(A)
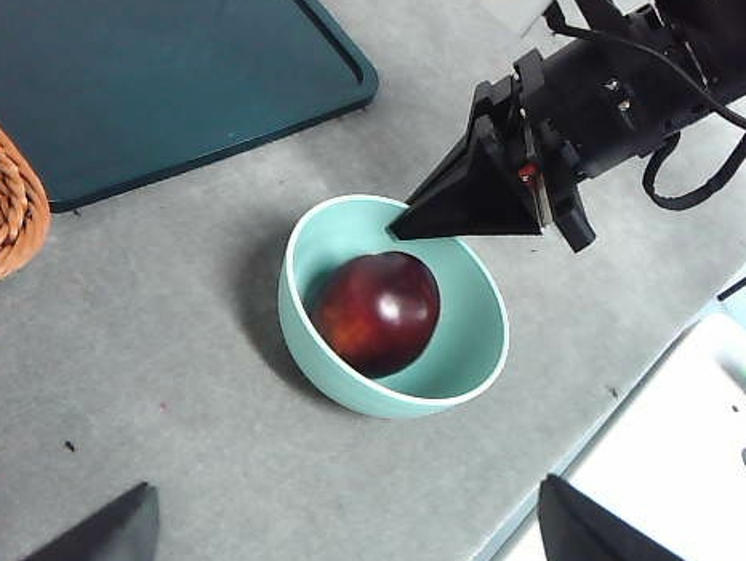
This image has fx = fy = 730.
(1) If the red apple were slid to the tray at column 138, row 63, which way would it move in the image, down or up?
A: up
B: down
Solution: A
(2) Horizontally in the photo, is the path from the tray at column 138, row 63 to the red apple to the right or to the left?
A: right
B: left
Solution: A
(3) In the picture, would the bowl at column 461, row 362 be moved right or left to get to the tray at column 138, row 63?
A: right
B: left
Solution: B
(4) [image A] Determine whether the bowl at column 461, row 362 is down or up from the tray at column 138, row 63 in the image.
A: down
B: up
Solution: A
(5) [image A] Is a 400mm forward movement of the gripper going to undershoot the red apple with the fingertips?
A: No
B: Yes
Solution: A
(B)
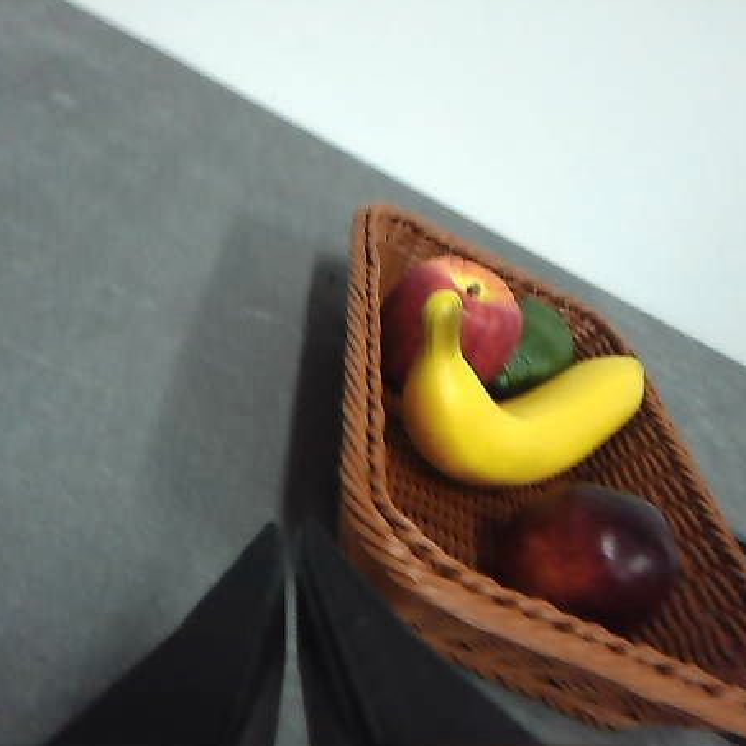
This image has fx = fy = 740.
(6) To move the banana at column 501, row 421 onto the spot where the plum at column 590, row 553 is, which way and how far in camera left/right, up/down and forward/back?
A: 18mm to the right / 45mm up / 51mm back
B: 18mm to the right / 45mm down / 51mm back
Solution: B
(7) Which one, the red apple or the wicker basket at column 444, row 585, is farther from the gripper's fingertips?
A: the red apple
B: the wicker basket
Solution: A
